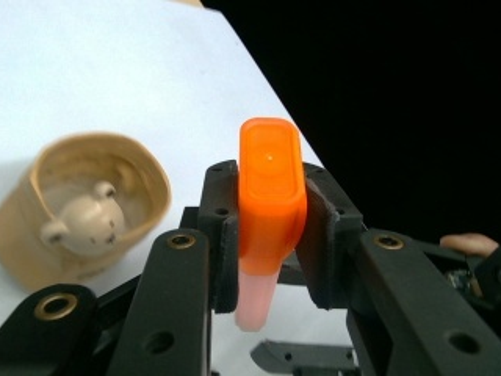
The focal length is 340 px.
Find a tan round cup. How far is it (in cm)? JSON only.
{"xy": [144, 177], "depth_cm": 21.7}
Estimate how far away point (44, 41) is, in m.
0.300
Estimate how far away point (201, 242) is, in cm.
7.5
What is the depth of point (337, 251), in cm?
8.1
